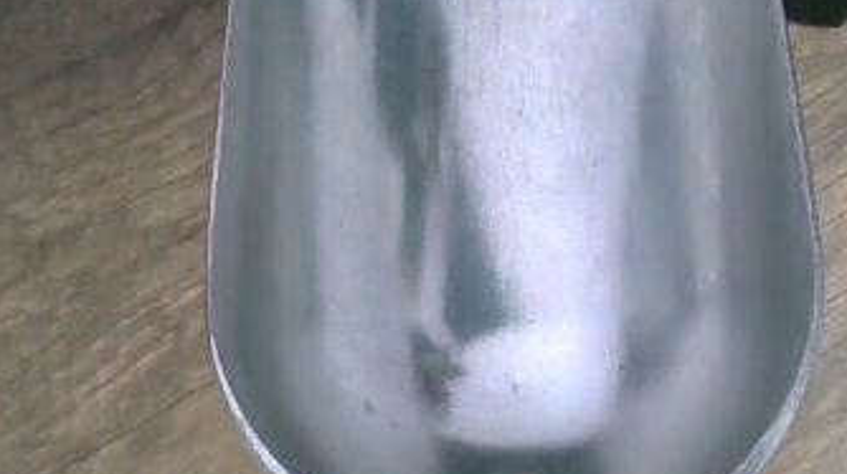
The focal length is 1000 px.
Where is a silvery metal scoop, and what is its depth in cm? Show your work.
Position in the image: (516, 234)
Edge pixels: (211, 320), (815, 320)
Span in pixels = 815 − 211 = 604 px
Physical span ≈ 6.0 cm
Depth = focal length × physical span / span in pixels = 1000 × 6.0 / 604 = 9.9 cm
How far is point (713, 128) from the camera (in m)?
0.103
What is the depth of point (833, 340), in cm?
21.0
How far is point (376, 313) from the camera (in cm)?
10.2
